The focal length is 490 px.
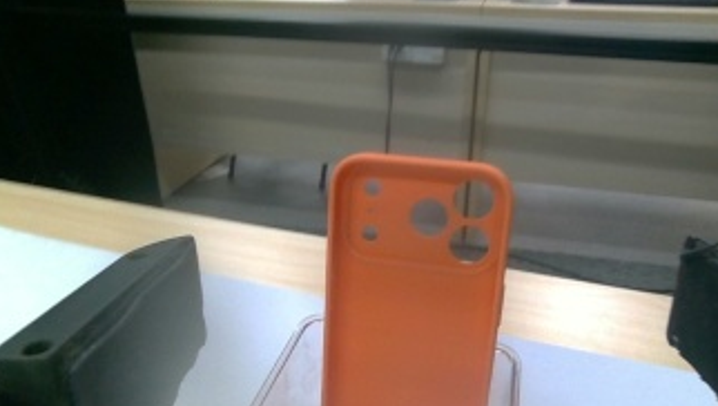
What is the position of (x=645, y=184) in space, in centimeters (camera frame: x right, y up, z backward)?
(81.8, 5.4, -132.8)

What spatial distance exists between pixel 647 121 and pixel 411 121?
25.45 inches

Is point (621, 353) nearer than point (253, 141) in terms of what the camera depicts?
Yes

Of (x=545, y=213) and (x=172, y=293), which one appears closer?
(x=172, y=293)

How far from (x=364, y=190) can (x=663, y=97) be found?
1.304 meters

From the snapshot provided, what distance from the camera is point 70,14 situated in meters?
1.209

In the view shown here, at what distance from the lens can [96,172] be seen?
1474 millimetres

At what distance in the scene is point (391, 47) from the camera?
4.393 ft

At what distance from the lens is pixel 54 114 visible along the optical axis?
4.599 ft

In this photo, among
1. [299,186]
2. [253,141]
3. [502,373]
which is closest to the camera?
[502,373]

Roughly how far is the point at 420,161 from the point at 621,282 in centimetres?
150.9

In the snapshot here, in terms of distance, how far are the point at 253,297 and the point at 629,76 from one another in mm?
1224

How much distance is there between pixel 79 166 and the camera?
1.482m

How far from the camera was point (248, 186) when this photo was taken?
207.0 centimetres

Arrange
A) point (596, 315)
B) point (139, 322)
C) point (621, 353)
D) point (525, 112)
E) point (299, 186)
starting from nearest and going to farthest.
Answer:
point (139, 322) → point (621, 353) → point (596, 315) → point (525, 112) → point (299, 186)

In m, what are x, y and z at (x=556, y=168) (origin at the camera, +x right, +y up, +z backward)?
(0.580, 0.101, -1.389)

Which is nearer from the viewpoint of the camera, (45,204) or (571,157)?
(45,204)

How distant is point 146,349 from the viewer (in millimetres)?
73

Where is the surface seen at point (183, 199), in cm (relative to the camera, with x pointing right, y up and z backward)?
(-69.9, 1.2, -200.0)

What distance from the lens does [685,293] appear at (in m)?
0.083

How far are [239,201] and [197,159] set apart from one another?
1.163 ft

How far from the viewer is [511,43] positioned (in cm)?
90.8

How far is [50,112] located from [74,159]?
0.144m
